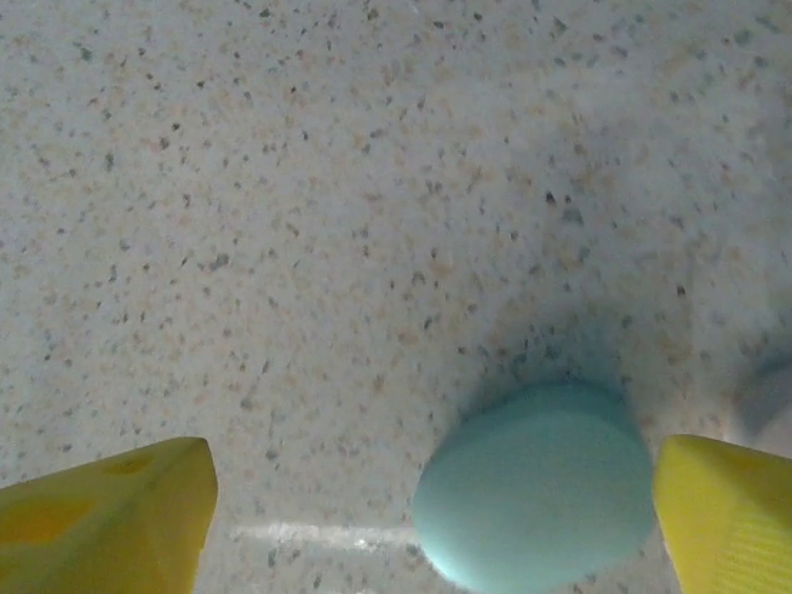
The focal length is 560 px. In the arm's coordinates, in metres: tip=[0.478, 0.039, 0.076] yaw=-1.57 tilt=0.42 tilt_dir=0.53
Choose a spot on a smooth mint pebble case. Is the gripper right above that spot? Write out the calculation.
Smooth mint pebble case: pixel (537, 487)
Spot straight below the gripper: (480, 362)
Gap right in the picture ≈ 0.016 m
Gap up in the picture ≈ -0.021 m
Picture right, in the arm's axes = (cos(yaw), sin(yaw)) = (cos(-1.57), sin(-1.57)) = (0.001, -1.000)
Picture up, in the arm's axes = (-sin(yaw), cos(yaw)) = (1.000, 0.001)
Move = gap right * picture right + gap up * picture up = 0.016 * (0.001, -1.000) + (-0.021) * (1.000, 0.001) = (-0.021, -0.016) m
Target = tip + move = (0.478, 0.039) + (-0.021, -0.016) = (0.457, 0.023) m
Distance to move = sqrt((-0.021)^2 + (-0.016)^2) = 0.026 m
Lined up (within 0.02 m)? 0.026 >= 0.02, so no
